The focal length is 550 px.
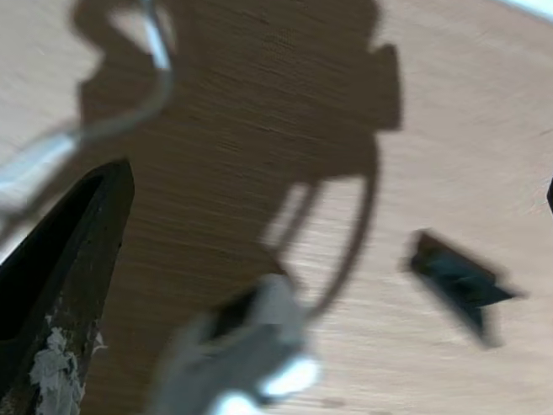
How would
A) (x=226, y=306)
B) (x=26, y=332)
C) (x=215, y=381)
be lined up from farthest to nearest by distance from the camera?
(x=226, y=306)
(x=215, y=381)
(x=26, y=332)

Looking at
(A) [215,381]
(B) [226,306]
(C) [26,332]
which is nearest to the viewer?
(C) [26,332]

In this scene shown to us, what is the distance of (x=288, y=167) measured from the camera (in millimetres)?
238

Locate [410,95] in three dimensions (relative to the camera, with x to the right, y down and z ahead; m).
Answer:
(0.062, -0.052, 0.250)

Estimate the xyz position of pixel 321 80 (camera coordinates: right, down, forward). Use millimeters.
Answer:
(20, -56, 239)

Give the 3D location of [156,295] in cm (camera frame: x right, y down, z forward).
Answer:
(-4.9, 3.6, 23.0)

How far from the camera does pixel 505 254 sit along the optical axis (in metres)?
0.27

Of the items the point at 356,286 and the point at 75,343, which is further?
the point at 356,286

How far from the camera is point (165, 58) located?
8.77 inches

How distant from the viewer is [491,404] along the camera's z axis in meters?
0.28

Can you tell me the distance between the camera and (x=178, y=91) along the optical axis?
0.738ft

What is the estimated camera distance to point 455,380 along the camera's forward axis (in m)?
0.27

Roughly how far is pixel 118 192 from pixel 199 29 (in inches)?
5.10

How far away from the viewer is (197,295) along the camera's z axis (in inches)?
9.20

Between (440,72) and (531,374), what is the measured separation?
163 mm

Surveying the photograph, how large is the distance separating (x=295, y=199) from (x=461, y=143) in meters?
0.09

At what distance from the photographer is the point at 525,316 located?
0.28 meters

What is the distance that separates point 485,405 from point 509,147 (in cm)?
13.1

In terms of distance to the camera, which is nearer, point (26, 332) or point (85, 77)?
point (26, 332)

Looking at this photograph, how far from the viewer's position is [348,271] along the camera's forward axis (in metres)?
0.25

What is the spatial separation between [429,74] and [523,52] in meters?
0.05

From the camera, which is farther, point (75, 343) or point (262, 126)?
point (262, 126)

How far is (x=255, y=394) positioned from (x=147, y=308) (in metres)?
0.07
